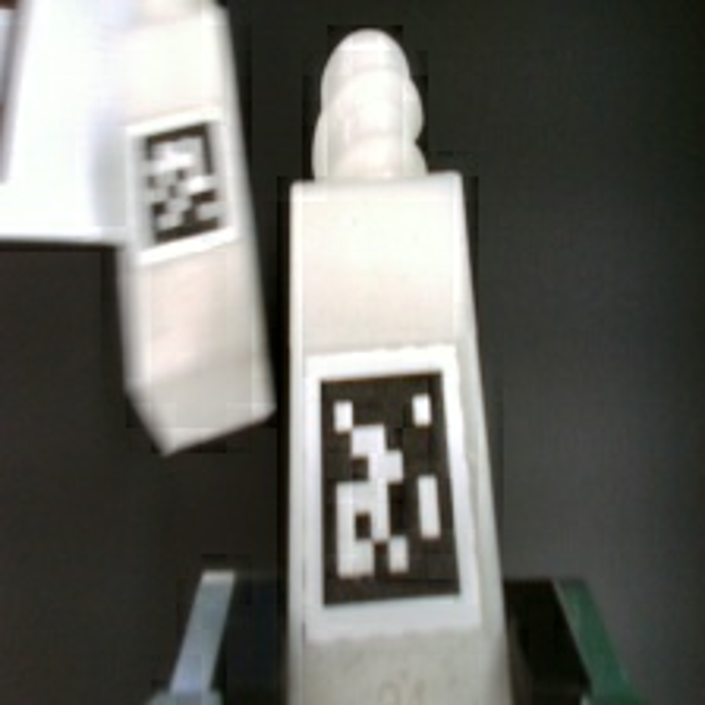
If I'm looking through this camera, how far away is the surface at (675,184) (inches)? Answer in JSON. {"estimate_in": 7.4}
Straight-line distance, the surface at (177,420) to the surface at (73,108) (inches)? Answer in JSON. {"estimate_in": 3.3}
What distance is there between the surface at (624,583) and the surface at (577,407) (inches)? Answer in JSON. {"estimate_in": 1.3}
